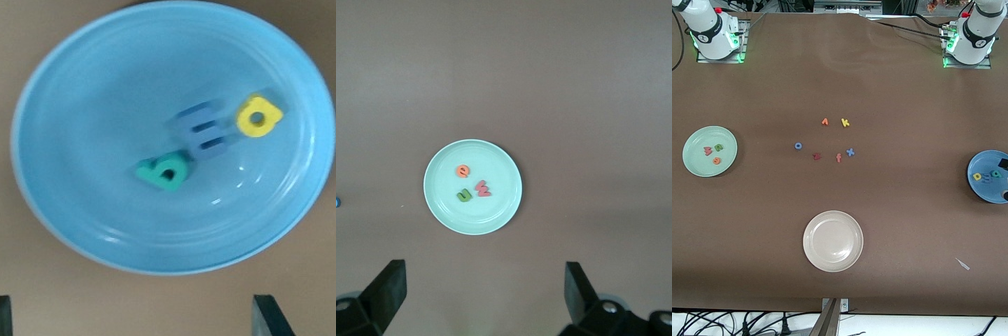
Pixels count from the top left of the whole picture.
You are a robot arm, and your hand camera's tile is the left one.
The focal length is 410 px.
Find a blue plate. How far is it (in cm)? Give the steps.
Location: (82, 124)
Opposite edges: (12, 137), (335, 137)
Apparent span = 335 - 12 = 323 px
True span ≈ 19.3 cm
Distance = focal length × true span / apparent span = 410 × 19.3 / 323 = 24.5 cm
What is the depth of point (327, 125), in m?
0.24
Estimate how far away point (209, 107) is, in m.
0.25
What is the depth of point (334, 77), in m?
0.25
